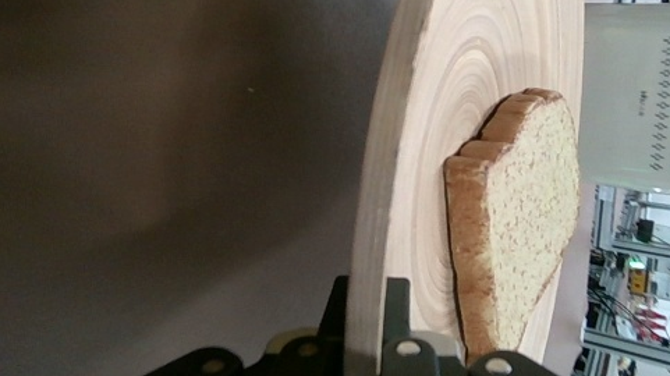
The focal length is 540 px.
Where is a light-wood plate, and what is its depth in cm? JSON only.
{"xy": [488, 21], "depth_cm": 22.2}
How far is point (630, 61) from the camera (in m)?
0.68
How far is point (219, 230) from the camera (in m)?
0.20
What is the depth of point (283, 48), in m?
0.23
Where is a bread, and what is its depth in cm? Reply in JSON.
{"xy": [513, 178], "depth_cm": 22.8}
